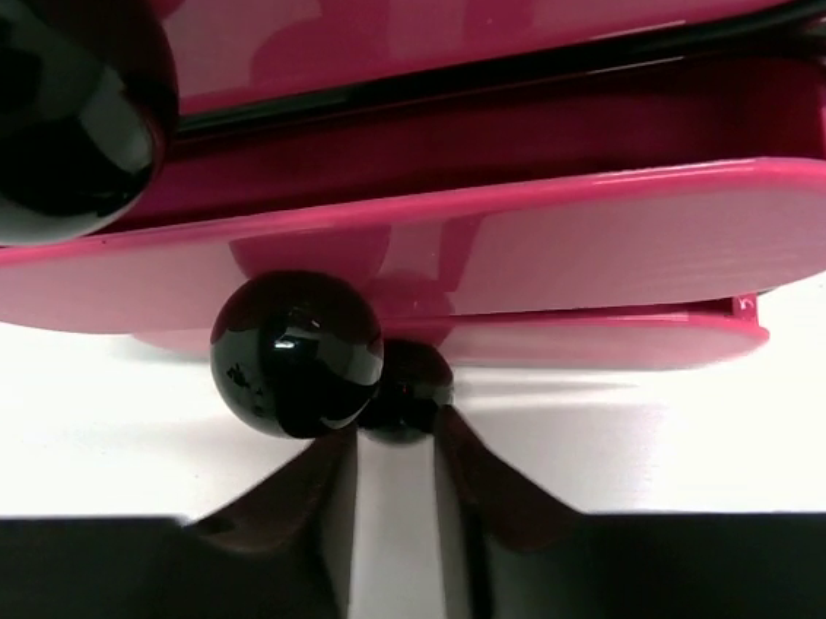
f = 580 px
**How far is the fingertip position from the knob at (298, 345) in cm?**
6 centimetres from the fingertips.

